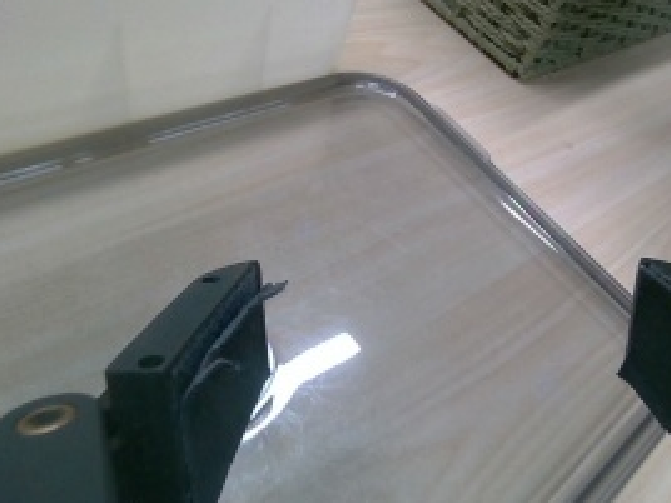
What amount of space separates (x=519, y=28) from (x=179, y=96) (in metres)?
0.190

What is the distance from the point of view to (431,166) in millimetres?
245

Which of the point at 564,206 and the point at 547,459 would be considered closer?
the point at 547,459

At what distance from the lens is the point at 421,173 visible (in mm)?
241

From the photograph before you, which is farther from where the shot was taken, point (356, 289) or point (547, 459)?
point (356, 289)

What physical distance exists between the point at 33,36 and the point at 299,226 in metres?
0.100

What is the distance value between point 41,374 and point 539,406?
6.06 inches

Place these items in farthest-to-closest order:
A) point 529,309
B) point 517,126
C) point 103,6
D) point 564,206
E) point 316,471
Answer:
point 517,126
point 564,206
point 529,309
point 103,6
point 316,471

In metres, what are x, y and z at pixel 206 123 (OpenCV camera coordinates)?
(-0.052, -0.053, 0.232)

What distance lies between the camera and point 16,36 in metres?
0.170

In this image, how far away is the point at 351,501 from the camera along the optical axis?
151mm

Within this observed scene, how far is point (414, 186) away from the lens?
235 mm

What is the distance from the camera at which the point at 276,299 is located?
188 millimetres

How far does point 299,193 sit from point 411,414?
0.097m

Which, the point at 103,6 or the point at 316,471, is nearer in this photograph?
the point at 316,471

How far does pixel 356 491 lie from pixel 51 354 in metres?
0.095

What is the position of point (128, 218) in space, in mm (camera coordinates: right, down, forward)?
(-70, -11, 196)

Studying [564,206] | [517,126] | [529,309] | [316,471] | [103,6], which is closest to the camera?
[316,471]

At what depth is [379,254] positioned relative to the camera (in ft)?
0.683

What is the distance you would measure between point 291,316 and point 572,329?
0.357 feet

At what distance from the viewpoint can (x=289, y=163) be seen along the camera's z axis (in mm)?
228

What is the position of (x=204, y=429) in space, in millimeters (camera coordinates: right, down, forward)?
(-17, 23, 73)

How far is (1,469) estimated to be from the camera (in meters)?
0.058
